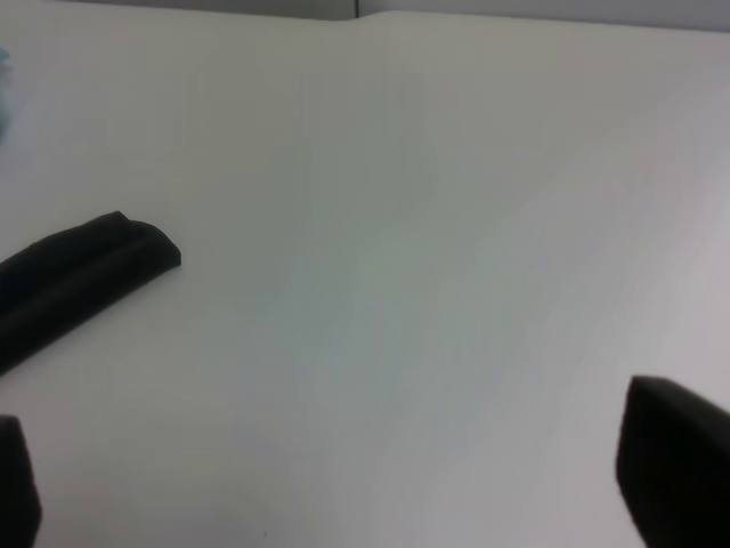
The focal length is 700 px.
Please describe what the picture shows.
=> The picture shows a mostly empty, pale, flat surface with a long black object at the left, a bit of something light blue at the upper left edge, and dark gripper fingers at the lower corners.
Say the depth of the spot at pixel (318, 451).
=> approx. 15.2 inches
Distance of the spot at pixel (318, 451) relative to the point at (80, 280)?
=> approx. 7.2 inches
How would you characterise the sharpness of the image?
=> The image is somewhat soft and lacks fine detail.
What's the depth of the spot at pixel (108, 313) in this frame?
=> approx. 17.4 inches
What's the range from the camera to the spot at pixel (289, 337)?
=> approx. 16.8 inches
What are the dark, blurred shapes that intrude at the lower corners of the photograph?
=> They appear to be the fingers of the gripper carrying the camera.
